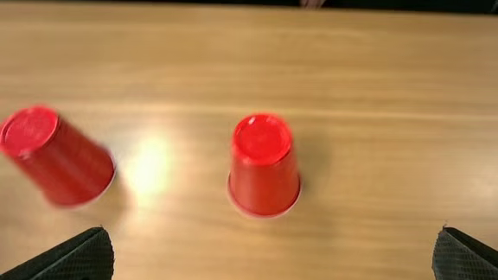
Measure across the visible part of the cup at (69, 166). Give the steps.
Physical span ≈ 13.6 cm
Edge pixels: (16, 113), (99, 196)
Apparent span = sqrt((99 - 16)^2 + (196 - 113)^2) = 117 px
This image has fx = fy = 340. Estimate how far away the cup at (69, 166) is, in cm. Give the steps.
Distance from the camera = focal length * physical span / apparent span = 340 * 13.6 / 117 = 39.5 cm
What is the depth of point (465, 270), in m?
0.079
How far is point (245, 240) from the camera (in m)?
0.400
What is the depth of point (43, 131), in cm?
35.4
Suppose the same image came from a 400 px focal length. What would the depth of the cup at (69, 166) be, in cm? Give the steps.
Distance from the camera = focal length * physical span / apparent span = 400 * 13.6 / 117 = 46.5 cm
